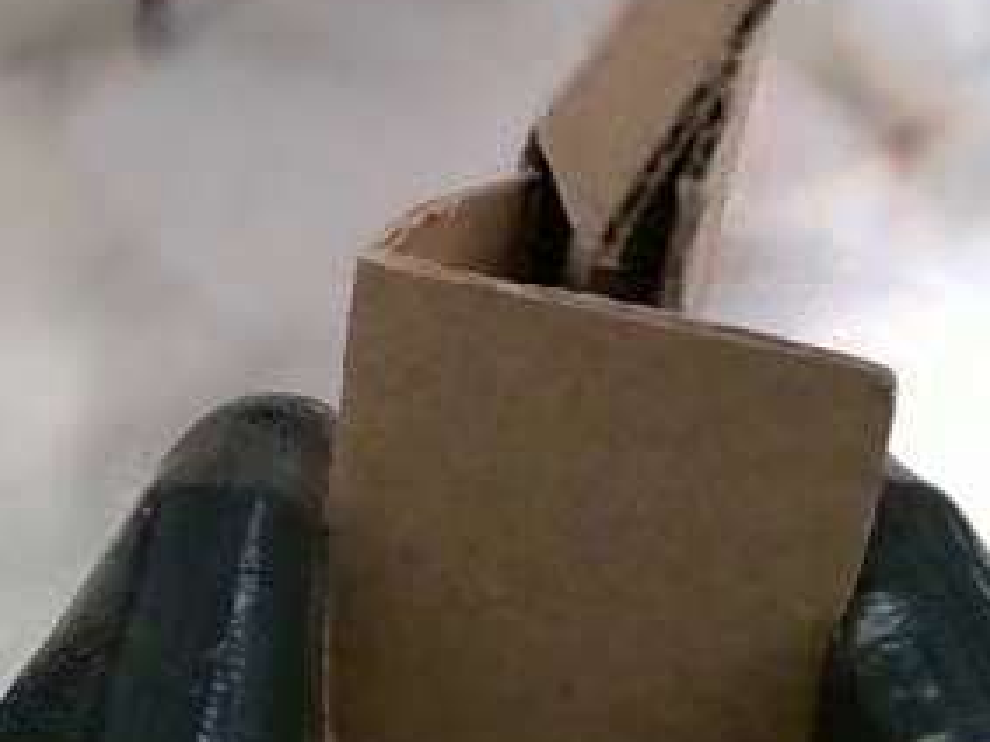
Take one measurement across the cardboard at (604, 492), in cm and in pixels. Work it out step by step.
True span: about 2.7 cm
Opposite edges: (334, 483), (873, 501)
Span in the image = sqrt((873 - 334)^2 + (501 - 483)^2) = 539 px
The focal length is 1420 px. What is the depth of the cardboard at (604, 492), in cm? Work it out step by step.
Depth = focal length * true span / span in the image = 1420 * 2.7 / 539 = 7.1 cm
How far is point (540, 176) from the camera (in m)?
0.089
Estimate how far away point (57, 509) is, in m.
0.836
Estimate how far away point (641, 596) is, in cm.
7.2
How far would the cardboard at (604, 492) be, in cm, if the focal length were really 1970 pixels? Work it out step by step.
Depth = focal length * true span / span in the image = 1970 * 2.7 / 539 = 9.9 cm
